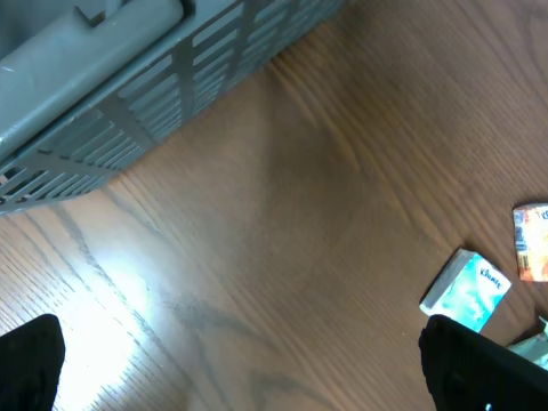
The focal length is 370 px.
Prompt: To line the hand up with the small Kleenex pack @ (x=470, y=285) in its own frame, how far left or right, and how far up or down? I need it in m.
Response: right by 0.219 metres, then down by 0.148 metres

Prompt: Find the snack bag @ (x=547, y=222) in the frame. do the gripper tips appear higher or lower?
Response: lower

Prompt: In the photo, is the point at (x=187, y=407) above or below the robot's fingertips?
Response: below

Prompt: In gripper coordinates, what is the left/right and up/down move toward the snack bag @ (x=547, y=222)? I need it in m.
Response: right by 0.297 metres, then down by 0.097 metres

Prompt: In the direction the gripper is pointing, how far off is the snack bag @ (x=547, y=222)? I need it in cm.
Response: 24.1 centimetres

